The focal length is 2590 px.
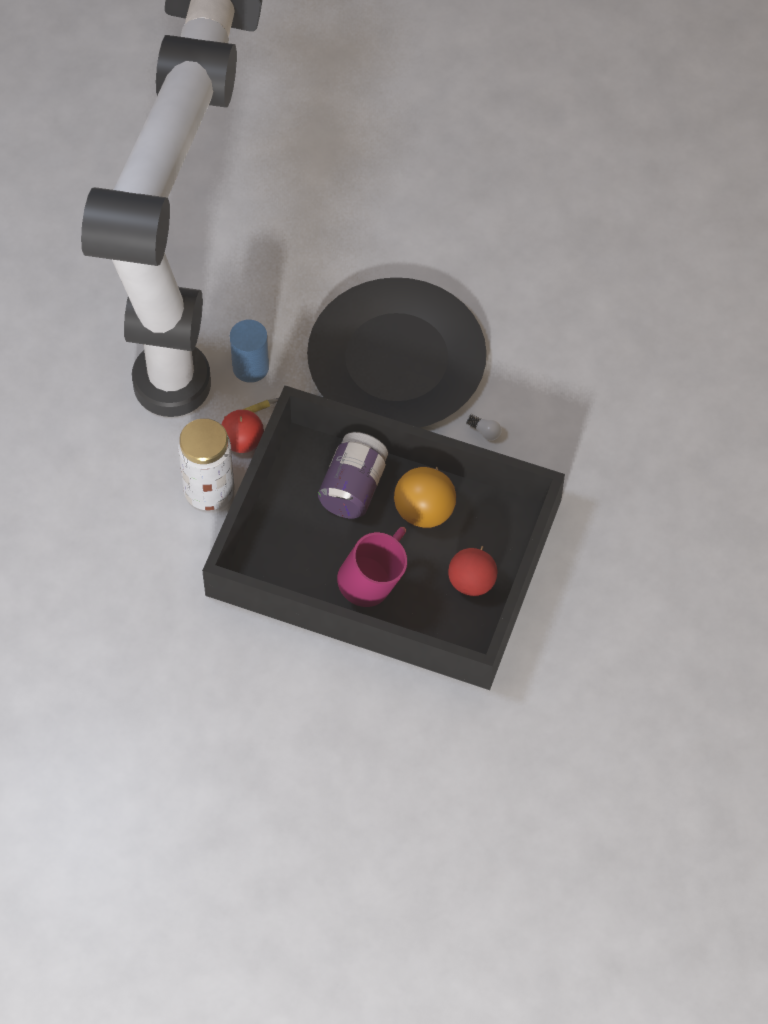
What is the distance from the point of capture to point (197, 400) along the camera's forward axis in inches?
139.96

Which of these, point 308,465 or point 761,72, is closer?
point 308,465

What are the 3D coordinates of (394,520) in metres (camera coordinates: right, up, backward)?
(0.014, -0.011, -3.491)

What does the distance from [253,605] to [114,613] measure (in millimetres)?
186

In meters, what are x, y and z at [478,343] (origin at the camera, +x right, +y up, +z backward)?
(0.132, 0.235, -3.612)

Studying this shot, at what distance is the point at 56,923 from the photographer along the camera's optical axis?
3.223 m

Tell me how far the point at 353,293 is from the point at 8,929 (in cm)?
102.5

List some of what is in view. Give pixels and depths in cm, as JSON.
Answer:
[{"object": "mug", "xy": [372, 568], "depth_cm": 341.4}, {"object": "bulb", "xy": [485, 427], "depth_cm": 353.5}]

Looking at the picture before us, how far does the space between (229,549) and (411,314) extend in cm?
46.1

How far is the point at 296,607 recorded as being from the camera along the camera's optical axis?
3368 millimetres

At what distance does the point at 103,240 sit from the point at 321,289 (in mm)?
669

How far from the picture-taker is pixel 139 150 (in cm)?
314.5

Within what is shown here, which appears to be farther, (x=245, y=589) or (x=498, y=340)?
(x=498, y=340)

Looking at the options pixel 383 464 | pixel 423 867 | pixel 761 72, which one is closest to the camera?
pixel 423 867

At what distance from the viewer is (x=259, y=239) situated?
370.9 centimetres

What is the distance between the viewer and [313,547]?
3471mm

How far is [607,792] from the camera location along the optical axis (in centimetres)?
331.1

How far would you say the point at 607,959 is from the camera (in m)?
3.206
